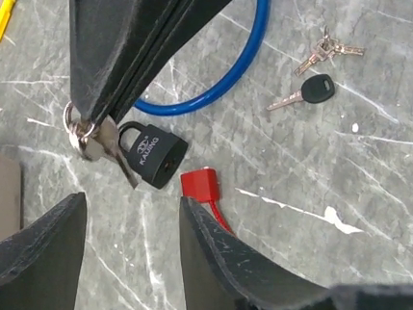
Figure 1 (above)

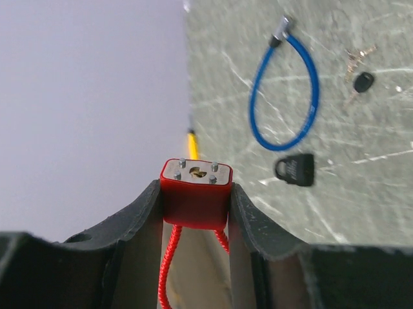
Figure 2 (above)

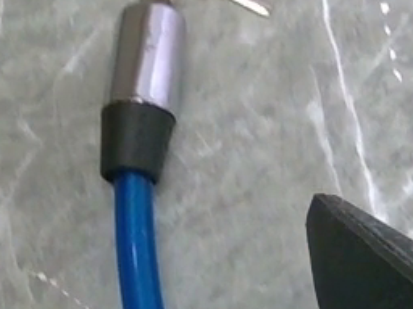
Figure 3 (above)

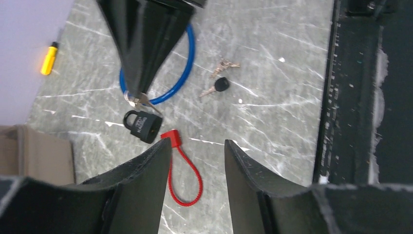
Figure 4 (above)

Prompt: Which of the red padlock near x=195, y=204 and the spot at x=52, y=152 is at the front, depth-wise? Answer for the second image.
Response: The red padlock near x=195, y=204.

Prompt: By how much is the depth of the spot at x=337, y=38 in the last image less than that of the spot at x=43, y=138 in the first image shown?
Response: 17.1 cm.

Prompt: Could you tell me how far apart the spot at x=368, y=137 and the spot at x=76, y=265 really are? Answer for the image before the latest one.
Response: 11.1 cm.

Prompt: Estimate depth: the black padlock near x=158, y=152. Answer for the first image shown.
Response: 42.2 cm.

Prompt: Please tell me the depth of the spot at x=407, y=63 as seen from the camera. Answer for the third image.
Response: 26.6 cm.

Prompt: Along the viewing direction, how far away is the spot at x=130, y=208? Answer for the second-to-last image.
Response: 21.3 cm.

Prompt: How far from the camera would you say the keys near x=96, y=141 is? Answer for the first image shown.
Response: 12.8 cm.

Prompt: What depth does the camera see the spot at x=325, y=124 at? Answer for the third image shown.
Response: 25.1 cm.

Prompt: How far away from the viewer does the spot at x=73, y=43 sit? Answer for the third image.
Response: 25.0 cm.

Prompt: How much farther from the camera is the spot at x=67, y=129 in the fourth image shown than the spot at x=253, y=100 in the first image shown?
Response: 8.1 cm.

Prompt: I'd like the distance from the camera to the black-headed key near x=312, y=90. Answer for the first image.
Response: 40.5 cm.

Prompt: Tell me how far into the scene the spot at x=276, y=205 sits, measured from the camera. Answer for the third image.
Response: 23.7 cm.

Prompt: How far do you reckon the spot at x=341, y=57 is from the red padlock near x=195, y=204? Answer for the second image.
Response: 41.7 cm.

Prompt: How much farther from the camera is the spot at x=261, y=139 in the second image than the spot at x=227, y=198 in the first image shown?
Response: 18.1 cm.

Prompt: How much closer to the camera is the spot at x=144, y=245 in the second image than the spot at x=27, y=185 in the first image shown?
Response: 43.0 cm.

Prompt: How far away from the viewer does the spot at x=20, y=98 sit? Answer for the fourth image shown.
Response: 55.2 cm.

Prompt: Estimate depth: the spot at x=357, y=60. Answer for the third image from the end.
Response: 41.4 cm.

